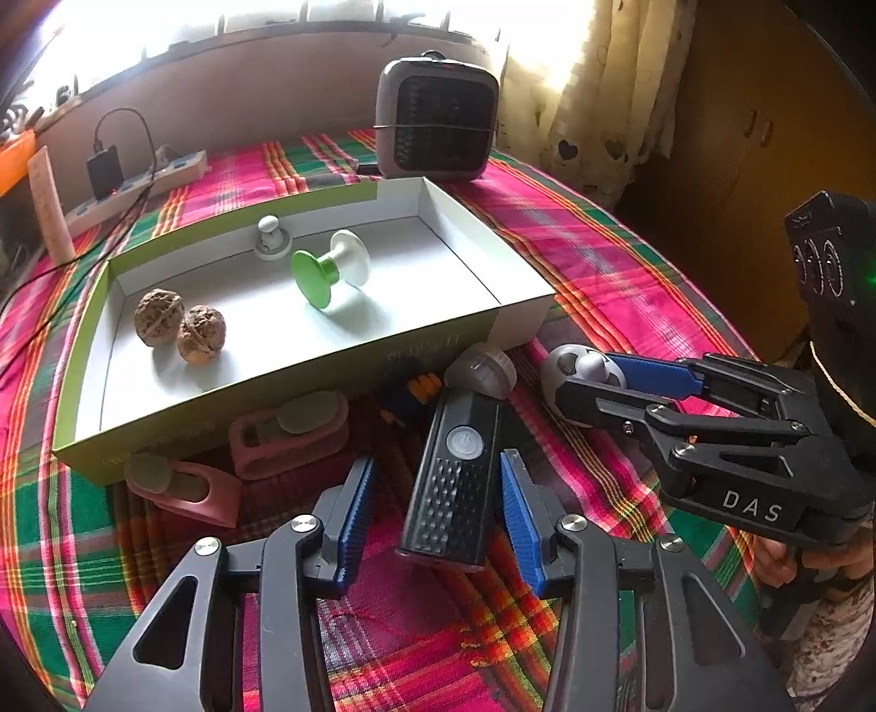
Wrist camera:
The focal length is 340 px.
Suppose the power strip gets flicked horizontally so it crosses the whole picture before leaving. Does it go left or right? right
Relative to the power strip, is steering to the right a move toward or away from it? away from
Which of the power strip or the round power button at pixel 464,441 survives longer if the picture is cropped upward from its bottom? the power strip
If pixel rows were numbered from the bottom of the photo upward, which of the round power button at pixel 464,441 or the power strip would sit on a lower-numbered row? the round power button
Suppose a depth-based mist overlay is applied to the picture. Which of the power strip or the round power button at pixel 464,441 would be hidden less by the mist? the round power button
